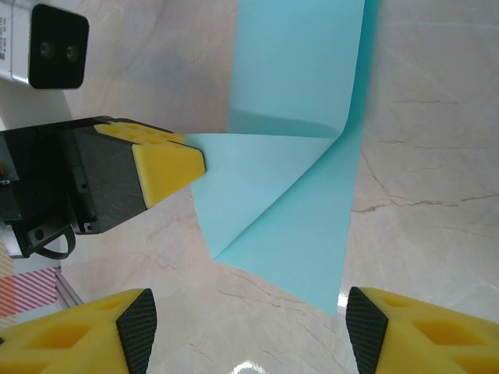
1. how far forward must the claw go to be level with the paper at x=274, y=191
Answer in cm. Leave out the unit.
8.7
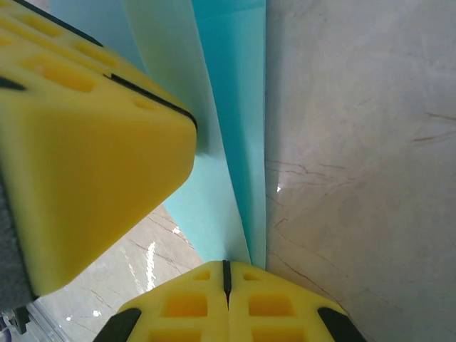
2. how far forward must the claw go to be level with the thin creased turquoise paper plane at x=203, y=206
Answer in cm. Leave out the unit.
0.9
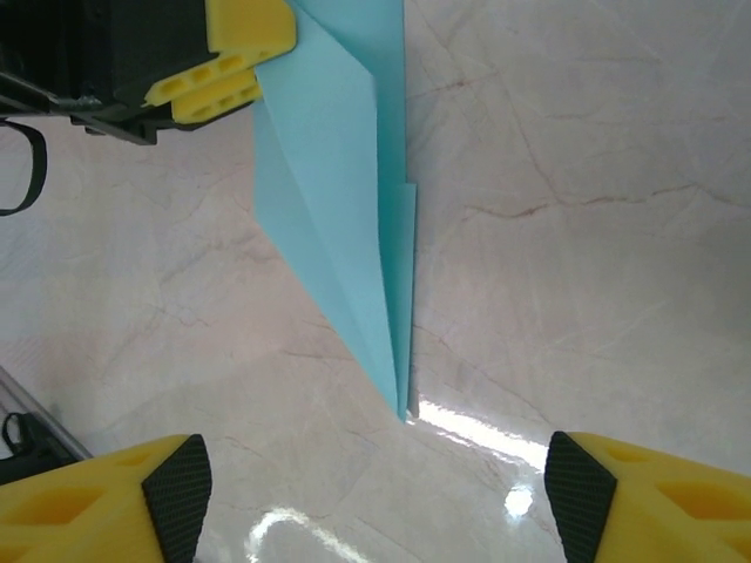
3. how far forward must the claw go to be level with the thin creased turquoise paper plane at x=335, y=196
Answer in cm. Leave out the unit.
10.6
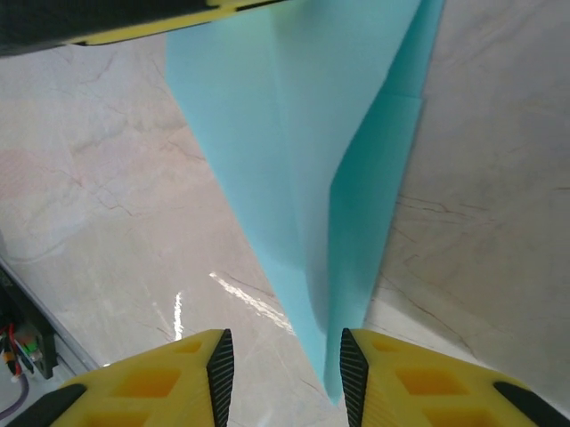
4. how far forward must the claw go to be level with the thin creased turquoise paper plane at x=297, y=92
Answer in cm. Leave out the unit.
4.2
